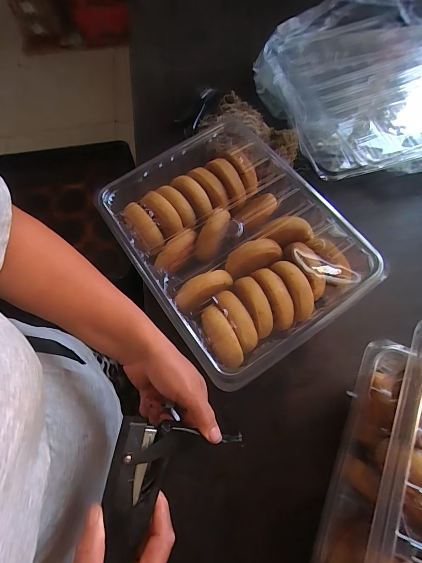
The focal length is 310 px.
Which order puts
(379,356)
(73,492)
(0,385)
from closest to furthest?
(0,385) → (73,492) → (379,356)

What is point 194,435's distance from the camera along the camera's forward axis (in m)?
0.308

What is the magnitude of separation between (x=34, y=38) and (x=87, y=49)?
16.84 inches

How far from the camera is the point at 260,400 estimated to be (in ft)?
1.664

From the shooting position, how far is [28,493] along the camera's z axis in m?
0.226

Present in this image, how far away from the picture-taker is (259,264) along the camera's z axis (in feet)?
1.683

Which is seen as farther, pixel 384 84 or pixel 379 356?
pixel 384 84

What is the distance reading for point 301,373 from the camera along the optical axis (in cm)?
51.4

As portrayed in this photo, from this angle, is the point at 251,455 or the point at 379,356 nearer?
the point at 379,356

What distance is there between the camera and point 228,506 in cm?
45.1

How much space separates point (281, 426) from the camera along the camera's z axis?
49.1cm

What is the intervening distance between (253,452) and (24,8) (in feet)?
9.147

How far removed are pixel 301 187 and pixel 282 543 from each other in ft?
1.704

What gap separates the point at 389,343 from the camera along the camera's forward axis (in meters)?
0.407

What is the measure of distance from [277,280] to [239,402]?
211 mm

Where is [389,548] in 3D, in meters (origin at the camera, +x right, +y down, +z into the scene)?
(0.139, 0.208, 0.240)

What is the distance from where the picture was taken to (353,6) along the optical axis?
76.3cm

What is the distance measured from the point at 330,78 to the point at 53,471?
832mm

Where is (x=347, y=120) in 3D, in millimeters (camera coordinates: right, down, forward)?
(285, -336, 646)

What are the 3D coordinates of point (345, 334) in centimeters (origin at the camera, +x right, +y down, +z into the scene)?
(23.4, 9.1, 53.6)

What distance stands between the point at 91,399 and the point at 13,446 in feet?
0.611

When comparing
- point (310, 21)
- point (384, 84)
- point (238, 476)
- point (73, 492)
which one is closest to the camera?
point (73, 492)

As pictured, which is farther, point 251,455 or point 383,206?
point 383,206
